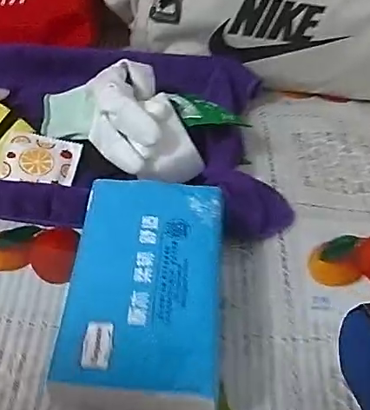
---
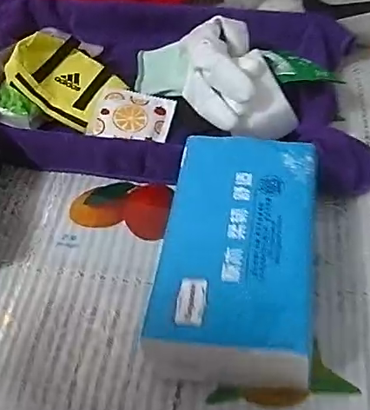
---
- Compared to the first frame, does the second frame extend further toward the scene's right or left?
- left
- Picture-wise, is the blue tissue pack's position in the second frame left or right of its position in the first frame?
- right
